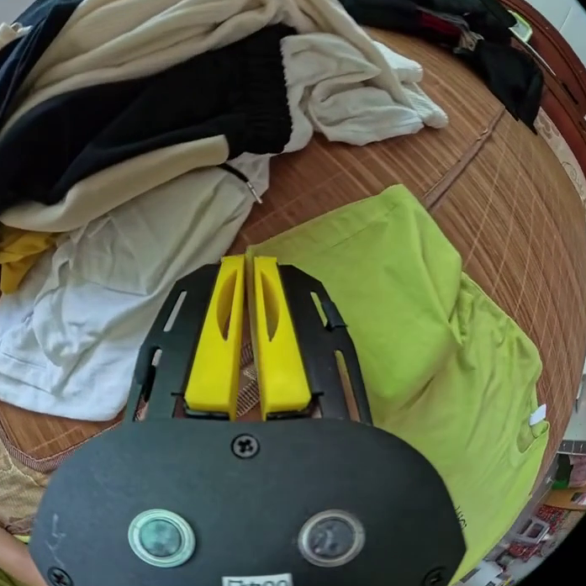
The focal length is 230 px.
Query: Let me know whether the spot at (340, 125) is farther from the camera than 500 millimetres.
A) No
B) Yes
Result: A
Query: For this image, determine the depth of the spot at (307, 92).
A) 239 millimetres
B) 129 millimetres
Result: A
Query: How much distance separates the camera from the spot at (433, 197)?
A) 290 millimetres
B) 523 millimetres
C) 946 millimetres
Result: A
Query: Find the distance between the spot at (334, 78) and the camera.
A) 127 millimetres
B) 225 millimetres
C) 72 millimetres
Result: B
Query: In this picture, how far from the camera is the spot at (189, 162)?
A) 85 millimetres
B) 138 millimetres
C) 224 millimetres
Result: B
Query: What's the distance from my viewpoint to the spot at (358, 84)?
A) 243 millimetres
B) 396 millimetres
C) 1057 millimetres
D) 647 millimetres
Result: A
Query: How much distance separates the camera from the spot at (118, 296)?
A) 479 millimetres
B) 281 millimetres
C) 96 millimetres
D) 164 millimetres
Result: D
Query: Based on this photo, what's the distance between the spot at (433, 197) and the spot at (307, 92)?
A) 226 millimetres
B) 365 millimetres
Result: A
